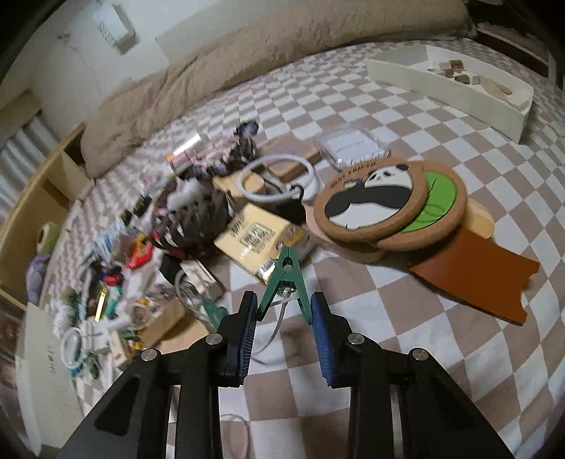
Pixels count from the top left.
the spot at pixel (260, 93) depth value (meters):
0.45
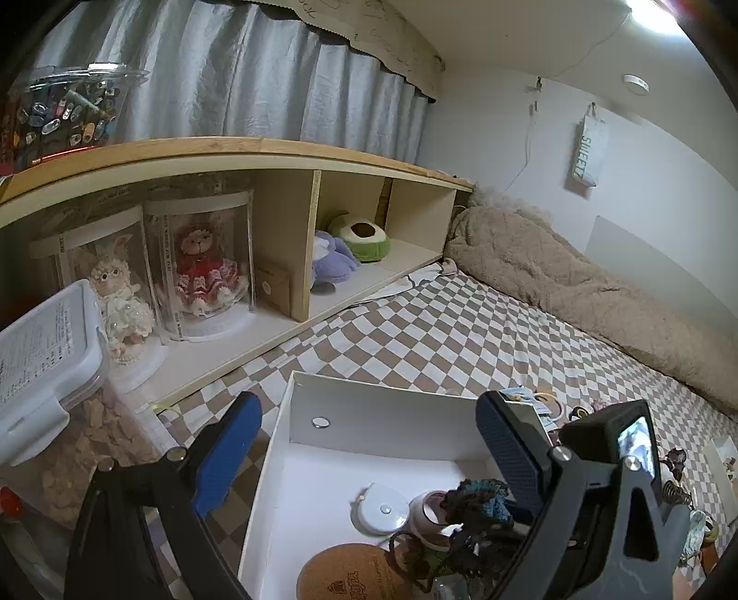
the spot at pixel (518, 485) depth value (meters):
0.07
